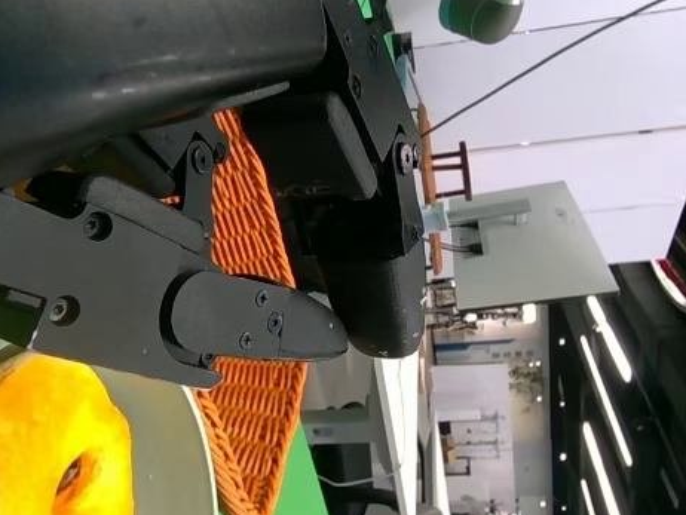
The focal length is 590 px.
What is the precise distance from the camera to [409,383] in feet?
5.121

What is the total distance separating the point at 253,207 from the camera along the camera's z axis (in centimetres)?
44.6

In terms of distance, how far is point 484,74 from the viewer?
188.8 centimetres

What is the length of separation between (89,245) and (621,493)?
21.248 ft

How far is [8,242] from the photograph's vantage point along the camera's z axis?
75 millimetres

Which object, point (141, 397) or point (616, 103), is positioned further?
point (616, 103)

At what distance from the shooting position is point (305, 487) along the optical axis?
73.7 centimetres

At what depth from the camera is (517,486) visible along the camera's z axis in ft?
18.706

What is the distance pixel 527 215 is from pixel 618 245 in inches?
38.80

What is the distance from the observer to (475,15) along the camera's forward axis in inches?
52.69

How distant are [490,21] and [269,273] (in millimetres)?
1106

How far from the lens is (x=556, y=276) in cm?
129.5

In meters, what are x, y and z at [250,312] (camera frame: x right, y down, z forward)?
(-0.019, 0.011, 0.121)

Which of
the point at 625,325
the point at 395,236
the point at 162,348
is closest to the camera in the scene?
the point at 162,348

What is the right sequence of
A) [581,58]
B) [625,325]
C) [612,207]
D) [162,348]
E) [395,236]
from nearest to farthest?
[162,348]
[395,236]
[581,58]
[612,207]
[625,325]

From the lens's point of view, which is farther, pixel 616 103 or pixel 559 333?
pixel 559 333

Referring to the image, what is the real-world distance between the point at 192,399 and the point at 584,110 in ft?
6.229

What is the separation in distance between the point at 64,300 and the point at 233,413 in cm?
36.5

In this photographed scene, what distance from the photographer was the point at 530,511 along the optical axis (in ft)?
18.823

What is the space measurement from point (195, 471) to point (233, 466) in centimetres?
4.1

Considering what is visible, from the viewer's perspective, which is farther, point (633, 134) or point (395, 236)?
point (633, 134)

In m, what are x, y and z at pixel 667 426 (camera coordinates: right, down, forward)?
(2.910, 1.516, 5.270)

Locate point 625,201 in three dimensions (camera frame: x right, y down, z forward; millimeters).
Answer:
(1029, -206, 2105)
